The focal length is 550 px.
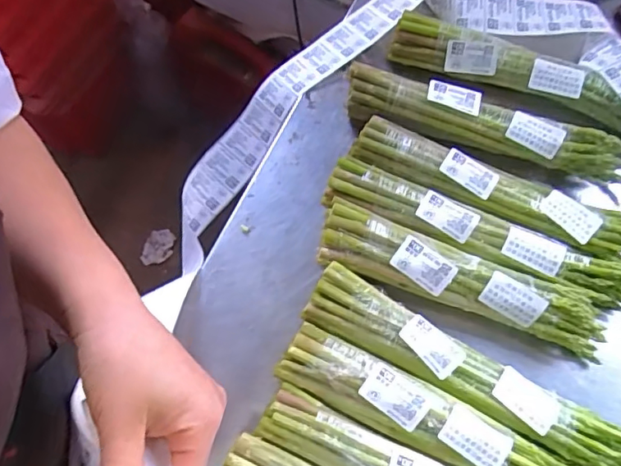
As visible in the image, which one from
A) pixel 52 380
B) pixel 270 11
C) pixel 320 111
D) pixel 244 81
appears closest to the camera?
pixel 52 380

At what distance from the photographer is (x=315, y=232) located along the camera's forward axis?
19.78 inches

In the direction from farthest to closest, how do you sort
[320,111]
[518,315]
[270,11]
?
[270,11] → [320,111] → [518,315]

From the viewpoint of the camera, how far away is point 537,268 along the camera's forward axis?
0.458 metres

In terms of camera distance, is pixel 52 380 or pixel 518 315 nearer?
pixel 52 380

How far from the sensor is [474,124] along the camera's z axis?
1.657 ft

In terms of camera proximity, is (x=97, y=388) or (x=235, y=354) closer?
(x=97, y=388)

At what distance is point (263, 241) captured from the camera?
50.6cm

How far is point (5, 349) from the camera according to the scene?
0.794ft

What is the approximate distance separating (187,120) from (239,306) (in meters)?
1.059

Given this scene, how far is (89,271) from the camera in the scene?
30.1 centimetres

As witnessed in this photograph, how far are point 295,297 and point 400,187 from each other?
0.440 feet

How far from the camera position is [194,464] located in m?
0.286

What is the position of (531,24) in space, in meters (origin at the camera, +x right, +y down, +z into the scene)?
(0.231, -0.218, 0.559)

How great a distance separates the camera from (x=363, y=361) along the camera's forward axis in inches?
16.45

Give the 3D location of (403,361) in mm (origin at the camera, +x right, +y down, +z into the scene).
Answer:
(73, 101, 427)

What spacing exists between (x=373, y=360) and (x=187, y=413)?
0.177 metres

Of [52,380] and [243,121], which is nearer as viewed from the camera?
[52,380]

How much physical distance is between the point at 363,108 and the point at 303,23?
0.636 meters

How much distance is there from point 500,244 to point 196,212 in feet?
1.041

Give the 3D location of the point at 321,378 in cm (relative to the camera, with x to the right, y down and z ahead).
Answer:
(0.9, 11.1, 41.5)

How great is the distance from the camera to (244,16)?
117.9 cm

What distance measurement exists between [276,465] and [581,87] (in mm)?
441
